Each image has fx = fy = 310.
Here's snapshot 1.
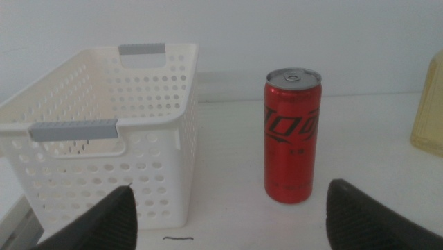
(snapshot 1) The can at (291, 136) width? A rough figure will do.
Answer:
2 inches
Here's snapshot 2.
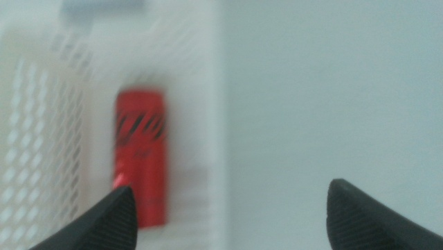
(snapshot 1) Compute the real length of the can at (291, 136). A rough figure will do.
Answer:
6 inches
